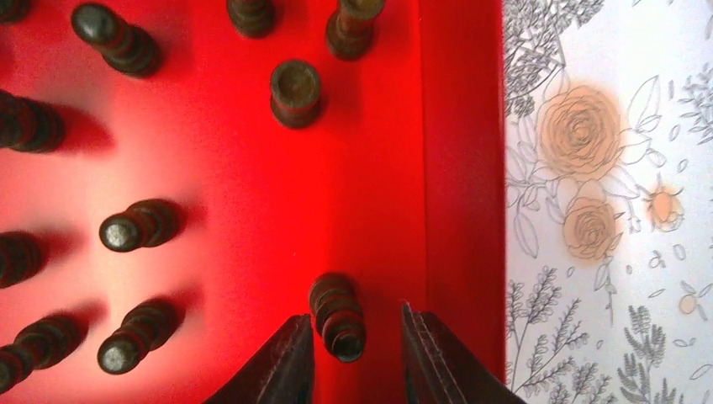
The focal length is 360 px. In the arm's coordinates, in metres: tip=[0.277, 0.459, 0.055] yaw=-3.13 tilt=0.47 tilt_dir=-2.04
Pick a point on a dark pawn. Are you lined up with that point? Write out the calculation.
Dark pawn: pixel (127, 46)
Spot straight below the gripper: (363, 330)
Error right in the image ≈ -0.063 m
Error up in the image ≈ 0.080 m
Image right, in the arm's axes = (cos(yaw), sin(yaw)) = (cos(-3.13), sin(-3.13)) = (-1.000, -0.012)
Image up, in the arm's axes = (-sin(yaw), cos(yaw)) = (0.012, -1.000)
Move = error right · image right + error up · image up = -0.063 · (-1.000, -0.012) + 0.080 · (0.012, -1.000) = (0.064, -0.079) m
New position = tip + move = (0.277, 0.459) + (0.064, -0.079) = (0.341, 0.380) m
Length of the move = √(0.064² + (-0.079)²) = 0.102 m
Lined up (within 0.02 m)? 0.102 ≥ 0.02, so no
